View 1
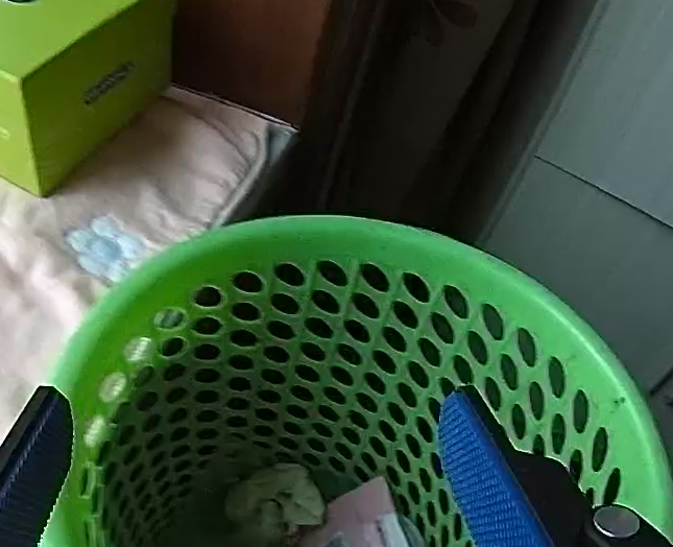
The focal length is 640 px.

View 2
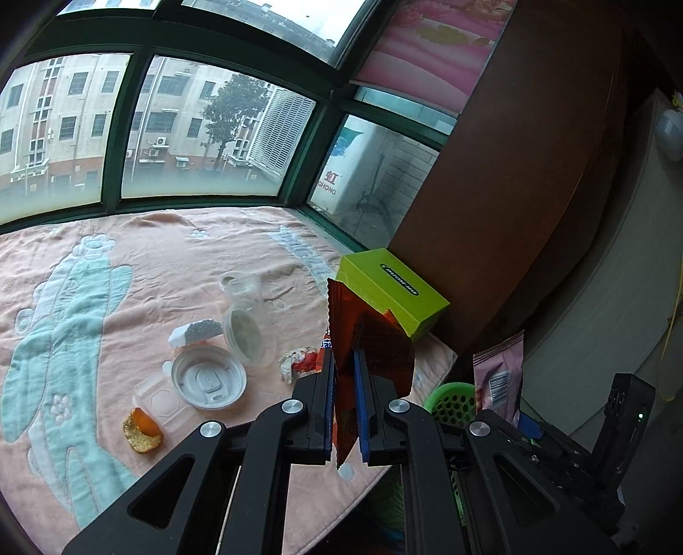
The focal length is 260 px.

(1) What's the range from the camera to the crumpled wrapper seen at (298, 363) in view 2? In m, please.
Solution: 0.33 m
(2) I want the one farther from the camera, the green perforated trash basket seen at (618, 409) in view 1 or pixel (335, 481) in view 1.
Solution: pixel (335, 481) in view 1
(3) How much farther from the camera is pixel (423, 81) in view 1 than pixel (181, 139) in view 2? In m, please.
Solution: 0.24 m
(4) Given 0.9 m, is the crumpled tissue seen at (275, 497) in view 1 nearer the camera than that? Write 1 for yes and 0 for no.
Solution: 1
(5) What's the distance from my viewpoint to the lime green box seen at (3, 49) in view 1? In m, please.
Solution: 0.29 m
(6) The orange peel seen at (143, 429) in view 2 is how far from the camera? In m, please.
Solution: 0.18 m
